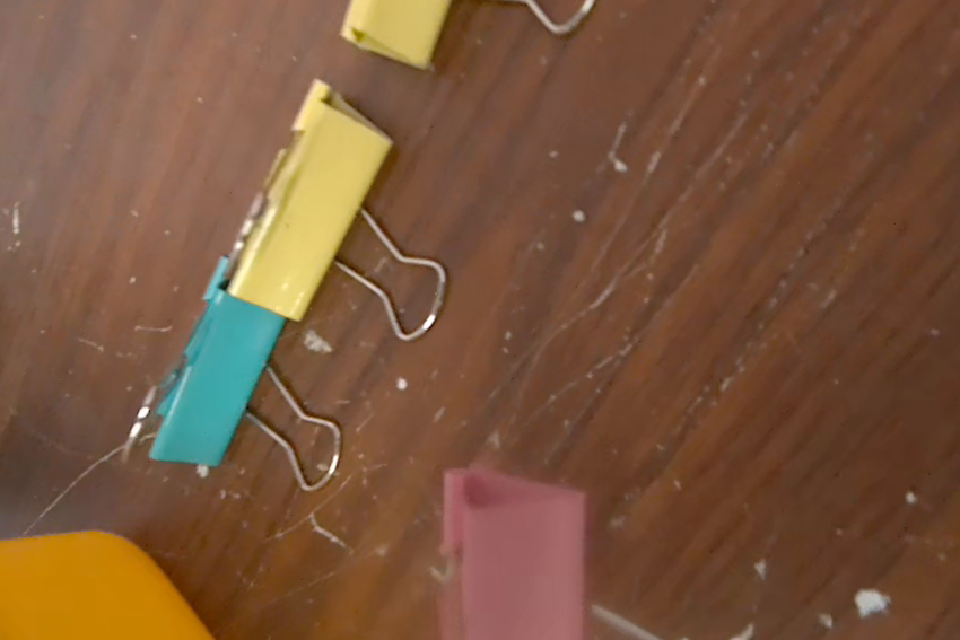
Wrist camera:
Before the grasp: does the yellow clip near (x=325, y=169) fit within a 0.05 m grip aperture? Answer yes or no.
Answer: yes
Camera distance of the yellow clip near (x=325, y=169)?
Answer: 0.184 m
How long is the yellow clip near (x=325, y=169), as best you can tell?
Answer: 0.052 m
